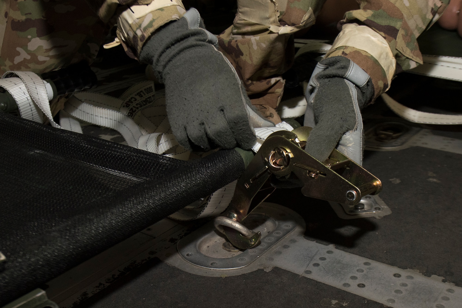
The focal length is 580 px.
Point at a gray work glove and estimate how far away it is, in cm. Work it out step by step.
Pixel: (201, 87)
Opposite edges: (166, 25), (234, 146)
Size in pixels = sqrt((234 - 166)**2 + (146 - 25)**2) = 139 px
True size ~ 18.0 cm
Distance = focal length * true size / size in pixels = 580 * 18.0 / 139 = 75.1 cm
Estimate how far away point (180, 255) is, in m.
0.839
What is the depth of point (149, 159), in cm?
72.9
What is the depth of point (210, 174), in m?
0.695
